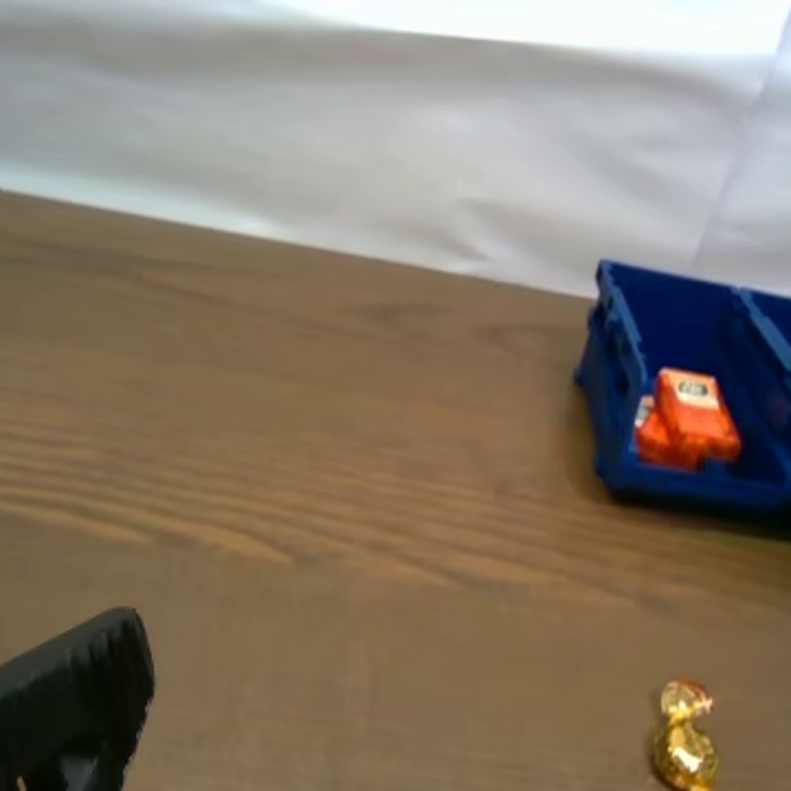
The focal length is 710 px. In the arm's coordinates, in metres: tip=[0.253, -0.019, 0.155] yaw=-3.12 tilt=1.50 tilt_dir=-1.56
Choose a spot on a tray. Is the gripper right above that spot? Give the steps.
Tray: at (671, 471)
Going straight down, the gripper lands: below the image
Error right in the image ≈ 0.113 m
Error up in the image ≈ 0.247 m
Image right, in the arm's axes = (cos(yaw), sin(yaw)) = (cos(-3.12), sin(-3.12)) = (-1.000, -0.022)
Image up, in the arm's axes = (-sin(yaw), cos(yaw)) = (0.022, -1.000)
Move = error right * image right + error up * image up = 0.113 * (-1.000, -0.022) + 0.247 * (0.022, -1.000) = (-0.108, -0.249) m
Target = tip + move = (0.253, -0.019) + (-0.108, -0.249) = (0.145, -0.268) m
Length of the move = sqrt((-0.108)^2 + (-0.249)^2) = 0.271 m
Lined up (within 0.02 m)? 0.271 >= 0.02, so no
